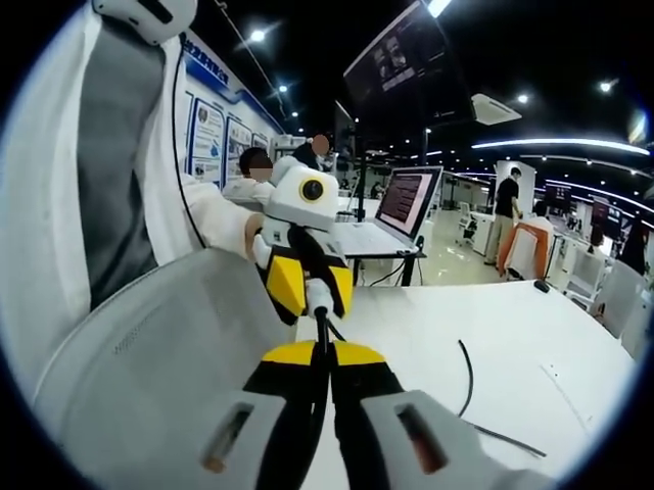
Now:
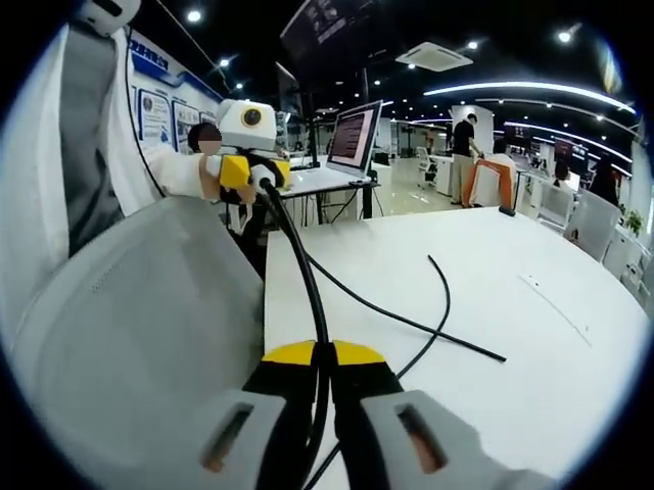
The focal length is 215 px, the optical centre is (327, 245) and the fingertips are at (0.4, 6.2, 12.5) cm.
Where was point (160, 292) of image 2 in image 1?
[188, 350]
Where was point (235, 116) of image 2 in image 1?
[293, 186]
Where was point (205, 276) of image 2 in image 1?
[236, 335]
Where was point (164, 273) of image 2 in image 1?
[193, 330]
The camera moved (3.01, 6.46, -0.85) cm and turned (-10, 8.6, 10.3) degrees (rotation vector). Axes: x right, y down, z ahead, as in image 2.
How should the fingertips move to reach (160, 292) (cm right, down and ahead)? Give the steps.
Same point in image 1: (188, 350)
Lens distortion: too large to triangulate
Depth ~ 20.0 cm
Right of the camera ~ -20.3 cm
Down from the camera ~ 5.7 cm
From the fingertips = (right, down, depth) - fingertips = (-20.3, 5.7, 20.0) - (0.4, 6.2, 12.5) = (-20.7, -0.5, 7.5) cm
Between the fingers? no
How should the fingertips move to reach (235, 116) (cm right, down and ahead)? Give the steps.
Same point in image 1: (293, 186)
Lens distortion: too large to triangulate
Depth ~ 21.5 cm
Right of the camera ~ -11.4 cm
Down from the camera ~ -16.0 cm
From the fingertips = (right, down, depth) - fingertips = (-11.4, -16.0, 21.5) - (0.4, 6.2, 12.5) = (-11.8, -22.2, 9.0) cm
Between the fingers? no
